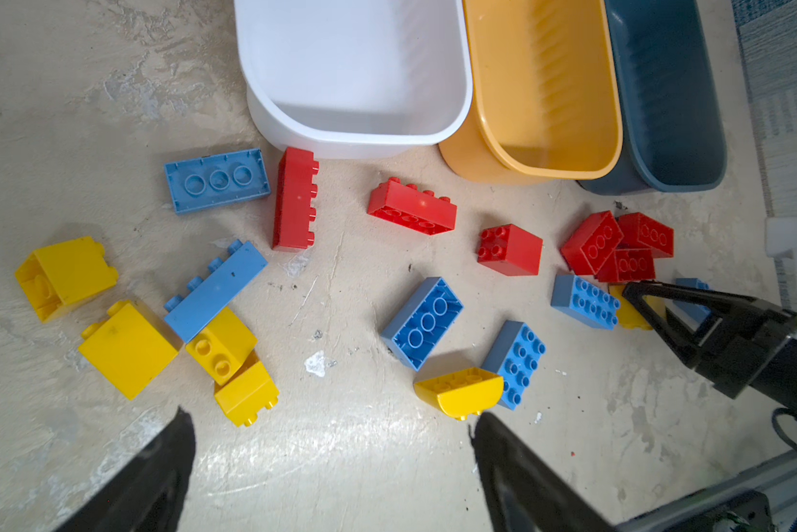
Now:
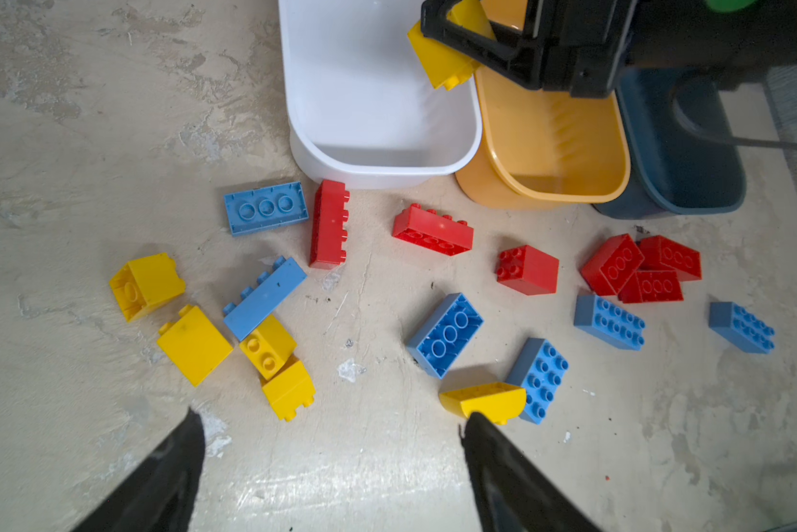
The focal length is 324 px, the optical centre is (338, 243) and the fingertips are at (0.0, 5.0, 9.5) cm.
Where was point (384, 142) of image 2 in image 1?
[360, 104]
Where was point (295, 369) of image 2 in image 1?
[254, 372]
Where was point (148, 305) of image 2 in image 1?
[66, 303]
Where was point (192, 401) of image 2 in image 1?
[132, 410]
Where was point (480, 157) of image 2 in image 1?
[468, 125]
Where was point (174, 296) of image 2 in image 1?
[104, 290]
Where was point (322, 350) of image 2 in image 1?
[287, 343]
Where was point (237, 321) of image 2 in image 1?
[182, 319]
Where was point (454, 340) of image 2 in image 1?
[432, 328]
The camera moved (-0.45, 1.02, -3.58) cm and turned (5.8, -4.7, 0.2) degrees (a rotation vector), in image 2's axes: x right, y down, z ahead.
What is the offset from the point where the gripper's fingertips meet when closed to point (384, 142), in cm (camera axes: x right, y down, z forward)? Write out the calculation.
Match in image 1: (360, 104)
Lens distortion: small
Corrected for the turn = (360, 104) rotated by (-5.8, 4.7, -0.2) degrees = (385, 140)
Disparity in y = 140 - 142 = -2 px, too small to triangulate
Estimated depth ≈ 31.4 cm
Right of the camera ≈ 4.5 cm
Down from the camera ≈ -9.2 cm
From the fingertips = (right, down, depth) - fingertips = (4.5, -9.2, 31.4) - (0.0, 5.0, 9.5) = (4.5, -14.2, 21.9) cm
Would the fingertips close on that exact spot? no
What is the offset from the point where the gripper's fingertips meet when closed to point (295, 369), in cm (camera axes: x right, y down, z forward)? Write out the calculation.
Match in image 1: (254, 372)
Lens distortion: small
Corrected for the turn = (254, 372) rotated by (-5.8, 4.7, -0.2) degrees = (279, 409)
Disparity in y = 409 - 369 = 40 px
Pixels from centre = 409 - 243 = 166 px
Depth = (focal length * move down - pixels from centre * move ahead) / disparity = (324 * 1.02 - 166 * (-3.58)) / 40 = (330.48 - (-594.28)) / 40 = 924.76 / 40 = 23.1 cm
Right of the camera ≈ -3.0 cm
Down from the camera ≈ 8.4 cm
From the fingertips = (right, down, depth) - fingertips = (-3.0, 8.4, 23.1) - (0.0, 5.0, 9.5) = (-3.0, 3.4, 13.6) cm
Would the fingertips close on that exact spot? no
